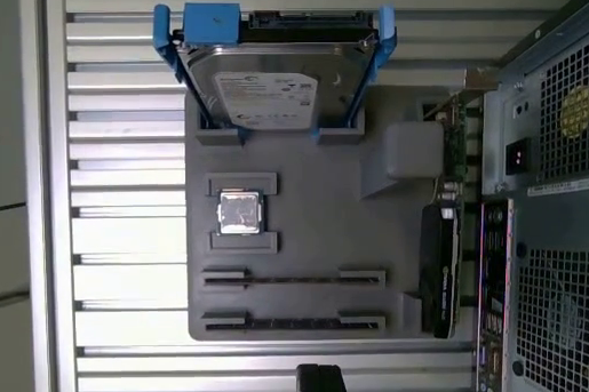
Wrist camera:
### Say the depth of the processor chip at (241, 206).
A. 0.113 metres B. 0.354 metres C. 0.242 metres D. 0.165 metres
B

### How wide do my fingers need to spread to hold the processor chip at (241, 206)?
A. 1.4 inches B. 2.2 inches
A

